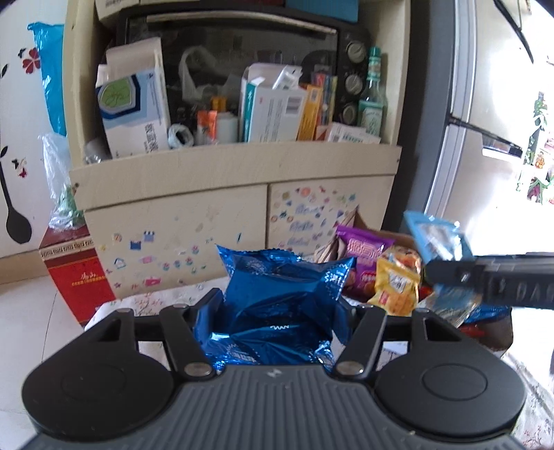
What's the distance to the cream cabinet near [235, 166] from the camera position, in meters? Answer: 0.333 m from the camera.
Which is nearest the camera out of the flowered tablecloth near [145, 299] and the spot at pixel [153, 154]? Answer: The spot at pixel [153, 154] is the nearer one.
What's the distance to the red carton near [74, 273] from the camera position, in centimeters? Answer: The camera is 46.8 cm from the red carton near [74, 273].
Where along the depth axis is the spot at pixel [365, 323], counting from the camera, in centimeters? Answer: I'd say 8.4 cm.
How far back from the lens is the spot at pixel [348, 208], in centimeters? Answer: It's 45.1 cm away.
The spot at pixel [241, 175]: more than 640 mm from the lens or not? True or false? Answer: false
